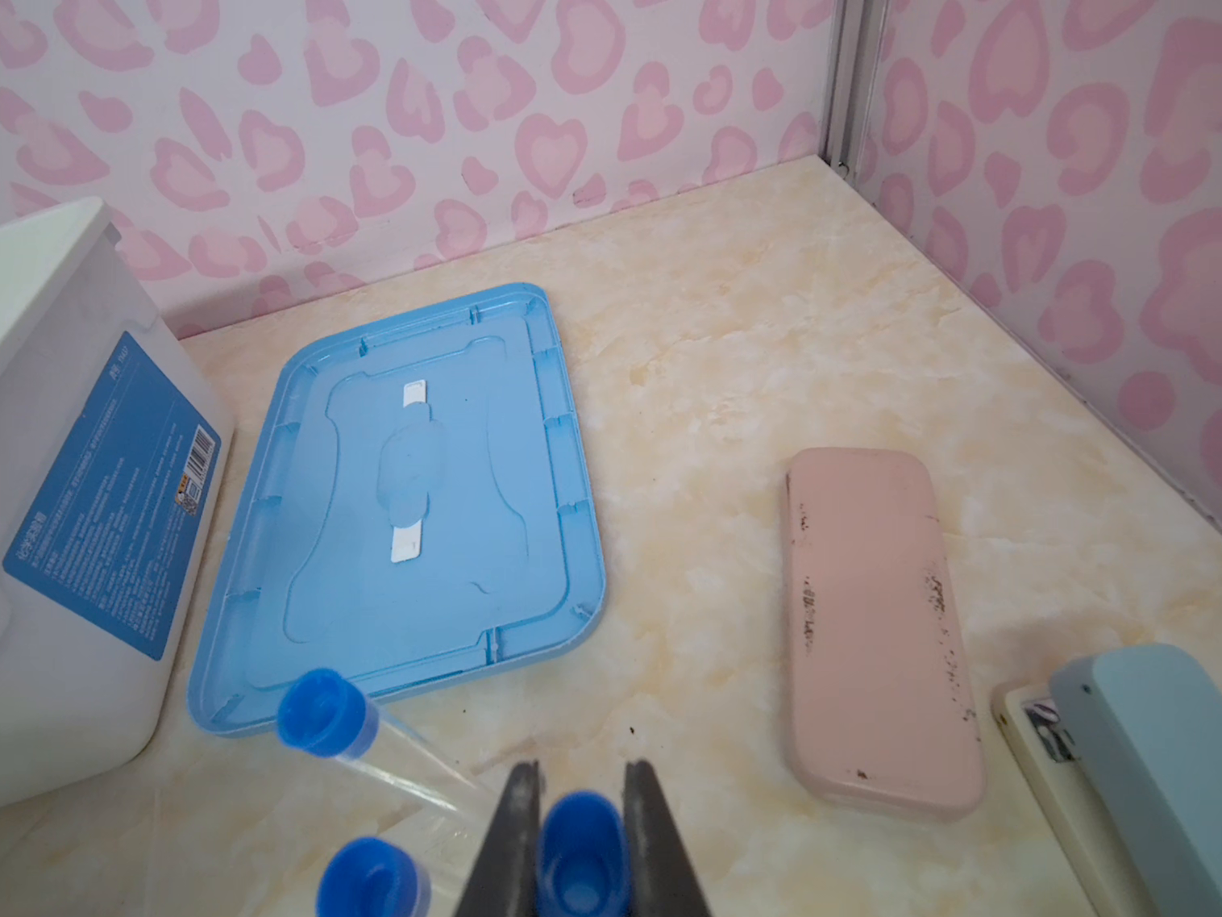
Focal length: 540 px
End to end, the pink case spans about 16.1 cm.
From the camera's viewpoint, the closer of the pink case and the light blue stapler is the light blue stapler.
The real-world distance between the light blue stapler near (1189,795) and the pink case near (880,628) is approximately 9.4 cm.
